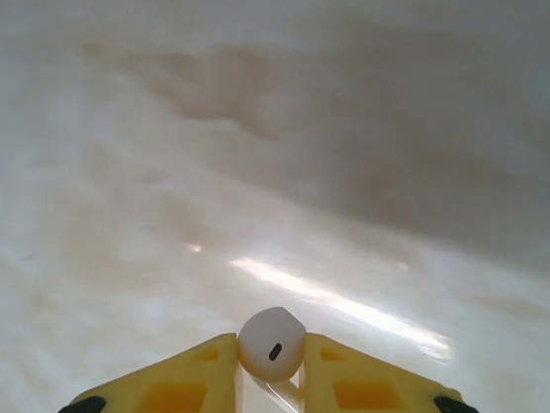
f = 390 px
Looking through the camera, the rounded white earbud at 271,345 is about 8.5 centimetres away.
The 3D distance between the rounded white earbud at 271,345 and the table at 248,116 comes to 7.4 centimetres.
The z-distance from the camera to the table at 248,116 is 12.7 centimetres.
